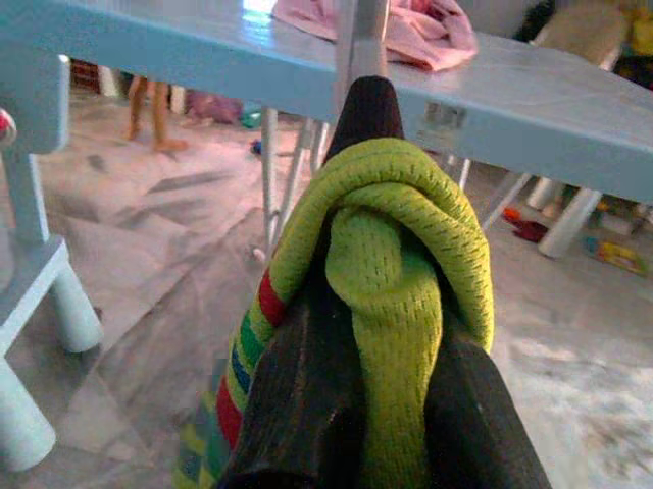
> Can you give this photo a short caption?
Gripper holding a knitted cloth near a table
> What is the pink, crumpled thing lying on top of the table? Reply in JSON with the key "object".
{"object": "cloth"}
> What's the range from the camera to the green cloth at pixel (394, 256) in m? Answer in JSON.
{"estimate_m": 0.063}
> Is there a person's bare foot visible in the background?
Yes, a person's bare feet and lower legs can be seen in the background.
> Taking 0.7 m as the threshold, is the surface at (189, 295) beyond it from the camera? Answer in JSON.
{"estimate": true}
